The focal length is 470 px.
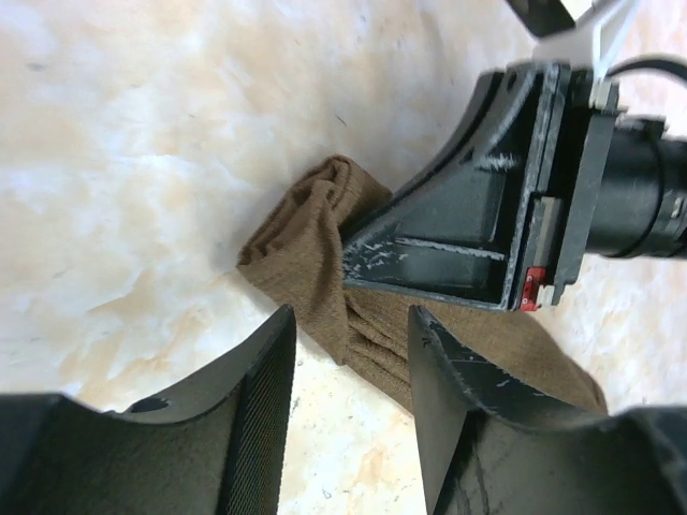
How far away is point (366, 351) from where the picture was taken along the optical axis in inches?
9.24

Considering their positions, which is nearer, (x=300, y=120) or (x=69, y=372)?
(x=69, y=372)

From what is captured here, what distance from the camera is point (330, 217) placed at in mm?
198

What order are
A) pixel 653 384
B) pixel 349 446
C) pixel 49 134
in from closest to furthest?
pixel 49 134 < pixel 349 446 < pixel 653 384

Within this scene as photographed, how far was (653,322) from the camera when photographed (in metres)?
0.399

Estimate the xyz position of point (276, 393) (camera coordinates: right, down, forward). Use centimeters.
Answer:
(-1.5, 3.0, 10.3)

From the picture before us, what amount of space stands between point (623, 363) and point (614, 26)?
294mm

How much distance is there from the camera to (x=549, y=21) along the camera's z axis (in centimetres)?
20.1

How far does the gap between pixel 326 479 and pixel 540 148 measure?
0.187 metres

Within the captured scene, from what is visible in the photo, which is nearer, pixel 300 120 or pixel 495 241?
pixel 495 241

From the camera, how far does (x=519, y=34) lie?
0.304m

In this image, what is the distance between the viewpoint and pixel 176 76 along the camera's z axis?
0.196 m

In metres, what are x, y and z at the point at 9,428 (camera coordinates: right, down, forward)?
(-0.024, 0.012, 0.033)

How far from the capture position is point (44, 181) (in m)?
0.173

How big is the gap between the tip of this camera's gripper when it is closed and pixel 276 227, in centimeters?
7.6

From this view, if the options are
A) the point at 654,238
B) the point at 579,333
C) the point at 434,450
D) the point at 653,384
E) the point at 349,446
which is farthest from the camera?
the point at 653,384

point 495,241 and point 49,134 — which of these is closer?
point 49,134

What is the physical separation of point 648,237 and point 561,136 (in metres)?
0.059

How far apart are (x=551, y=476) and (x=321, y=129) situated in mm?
207

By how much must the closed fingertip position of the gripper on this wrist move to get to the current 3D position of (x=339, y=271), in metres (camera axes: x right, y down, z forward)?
(-0.004, -0.013, 0.050)

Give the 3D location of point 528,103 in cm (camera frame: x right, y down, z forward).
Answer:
(7.3, -6.0, 18.0)

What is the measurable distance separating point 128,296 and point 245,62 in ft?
0.377

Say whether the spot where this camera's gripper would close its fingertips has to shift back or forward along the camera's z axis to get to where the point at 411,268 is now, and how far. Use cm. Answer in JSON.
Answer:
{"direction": "forward", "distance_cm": 5.7}

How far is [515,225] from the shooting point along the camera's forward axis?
0.614 feet

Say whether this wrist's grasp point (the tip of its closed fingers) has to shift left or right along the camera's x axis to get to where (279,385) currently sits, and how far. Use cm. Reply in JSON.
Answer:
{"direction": "left", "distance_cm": 1.8}

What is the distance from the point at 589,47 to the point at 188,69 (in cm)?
16.5

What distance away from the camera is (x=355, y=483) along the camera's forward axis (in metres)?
0.247
